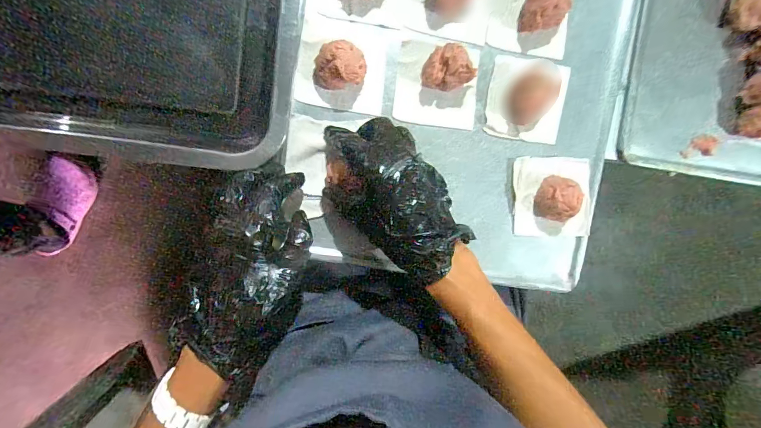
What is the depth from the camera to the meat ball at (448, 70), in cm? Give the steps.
Edge pixels: (421, 70), (477, 70)
Real size across the line of sight ≈ 5.1 cm
Size in pixels = 477 - 421 = 56 px
Focal length ≈ 370 px
Depth = focal length * real size / size in pixels = 370 * 5.1 / 56 = 33.7 cm
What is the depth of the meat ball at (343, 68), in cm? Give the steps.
Edge pixels: (314, 64), (366, 64)
Real size across the line of sight ≈ 4.7 cm
Size in pixels = 366 - 314 = 52 px
Depth = focal length * real size / size in pixels = 370 * 4.7 / 52 = 33.4 cm
